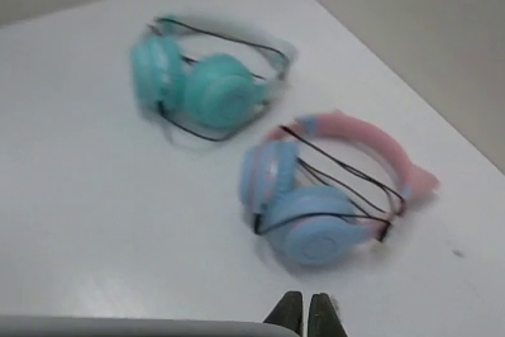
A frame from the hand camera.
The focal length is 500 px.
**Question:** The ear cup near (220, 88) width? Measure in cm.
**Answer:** 7.9 cm.

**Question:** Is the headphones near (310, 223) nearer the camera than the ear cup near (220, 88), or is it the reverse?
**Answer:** The headphones.

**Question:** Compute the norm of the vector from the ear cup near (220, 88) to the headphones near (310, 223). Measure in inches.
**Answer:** 7.7 in.

